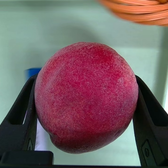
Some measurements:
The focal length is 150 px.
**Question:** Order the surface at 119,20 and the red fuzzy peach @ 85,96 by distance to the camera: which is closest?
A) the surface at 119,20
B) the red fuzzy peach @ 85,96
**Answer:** B

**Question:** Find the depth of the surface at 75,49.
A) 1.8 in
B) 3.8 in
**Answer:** B

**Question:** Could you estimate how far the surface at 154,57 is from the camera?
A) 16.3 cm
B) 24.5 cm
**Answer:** A

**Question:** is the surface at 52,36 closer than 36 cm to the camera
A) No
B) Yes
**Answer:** B

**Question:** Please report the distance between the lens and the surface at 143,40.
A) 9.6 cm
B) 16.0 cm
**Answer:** B

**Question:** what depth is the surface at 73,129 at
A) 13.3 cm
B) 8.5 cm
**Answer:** B

